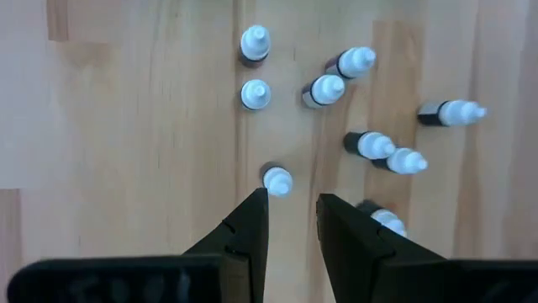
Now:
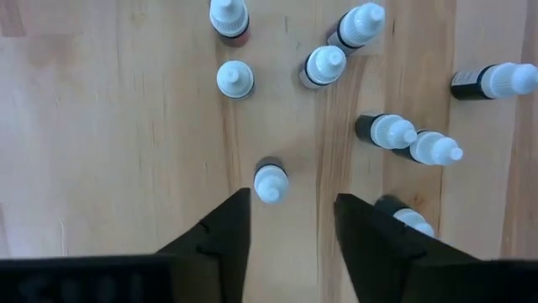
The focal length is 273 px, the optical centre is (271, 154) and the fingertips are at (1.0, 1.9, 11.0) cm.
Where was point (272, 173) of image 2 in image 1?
[281, 172]
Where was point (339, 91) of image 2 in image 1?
[332, 111]
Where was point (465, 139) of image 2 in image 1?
[428, 155]
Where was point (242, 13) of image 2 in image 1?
[268, 44]
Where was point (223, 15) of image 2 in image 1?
[254, 44]
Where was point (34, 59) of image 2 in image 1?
[74, 62]
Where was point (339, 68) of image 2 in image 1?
[339, 93]
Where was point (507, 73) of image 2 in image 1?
[458, 108]
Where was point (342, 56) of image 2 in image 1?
[342, 84]
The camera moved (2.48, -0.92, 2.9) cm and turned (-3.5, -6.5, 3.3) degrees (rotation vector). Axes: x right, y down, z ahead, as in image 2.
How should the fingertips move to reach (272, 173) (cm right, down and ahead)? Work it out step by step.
In image 1: (281, 172)
Lens distortion: small
Corrected for the turn = (281, 172) rotated by (3.5, 6.5, -3.3) degrees = (313, 154)
Parallax in x = 313 - 272 = 41 px
Pixels from centre = 313 - 271 = 42 px
Depth = (focal length * move right - pixels from centre * move ahead) / parallax = (273 * 2.48 - 42 * 2.9) / 41 = (677.04 - 121.8) / 41 = 555.24 / 41 = 13.5 cm
Right of the camera = (x - centre x) * depth / focal length = (272 - 271) * 13.5 / 273 = 0.0 cm
Down from the camera = (y - centre y) * depth / focal length = (173 - 154) * 13.5 / 273 = 0.9 cm
From the fingertips = (right, down, depth) - fingertips = (0.0, 0.9, 13.5) - (1.0, 1.9, 11.0) = (-1.0, -1.0, 2.5) cm
Between the fingers? no
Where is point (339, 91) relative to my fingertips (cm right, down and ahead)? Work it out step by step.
In image 1: (332, 111)
Lens distortion: small
Corrected for the turn = (332, 111) rotated by (3.5, 6.5, -3.3) degrees = (363, 87)
Parallax in x = 363 - 339 = 24 px
Pixels from centre = 363 - 271 = 92 px
Depth = (focal length * move right - pixels from centre * move ahead) / parallax = (273 * 2.48 - 92 * 2.9) / 24 = (677.04 - 266.8) / 24 = 410.24 / 24 = 17.1 cm
Right of the camera = (x - centre x) * depth / focal length = (339 - 271) * 17.1 / 273 = 4.3 cm
Down from the camera = (y - centre y) * depth / focal length = (91 - 154) * 17.1 / 273 = -3.9 cm
From the fingertips = (right, down, depth) - fingertips = (4.3, -3.9, 17.1) - (1.0, 1.9, 11.0) = (3.3, -5.8, 6.1) cm
Between the fingers? no
